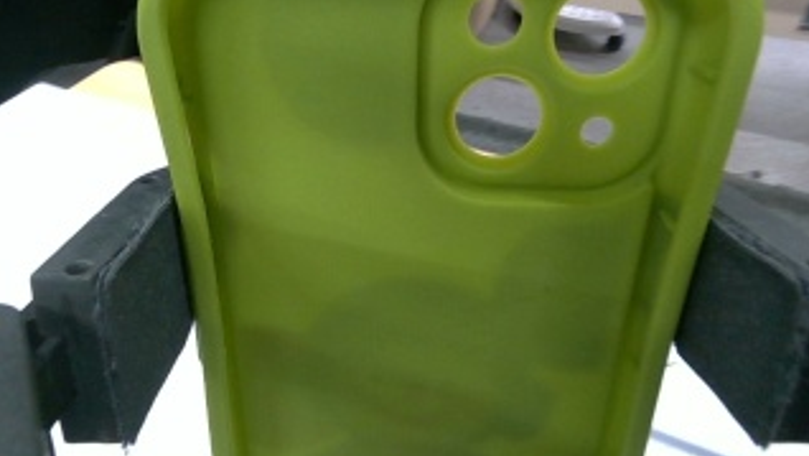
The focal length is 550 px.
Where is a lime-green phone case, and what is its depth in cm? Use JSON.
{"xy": [441, 284], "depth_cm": 8.5}
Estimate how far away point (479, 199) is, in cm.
8.1
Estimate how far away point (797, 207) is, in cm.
125.3
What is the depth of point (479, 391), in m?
0.092
